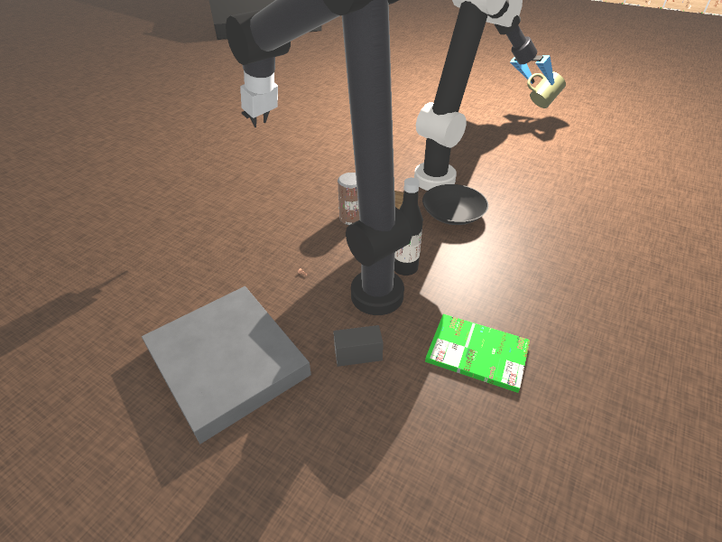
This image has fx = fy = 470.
The range from the camera to the mug @ (x=546, y=89) is 1.51 m.
The depth of the box @ (x=358, y=345) is 0.85 m.
The 3D distance between the surface at (x=648, y=502) and the bowl @ (x=455, y=204) comes to 0.79 m.
Between the bottle @ (x=412, y=212) and the bowl @ (x=455, y=204), the lens is nearest to the bottle.
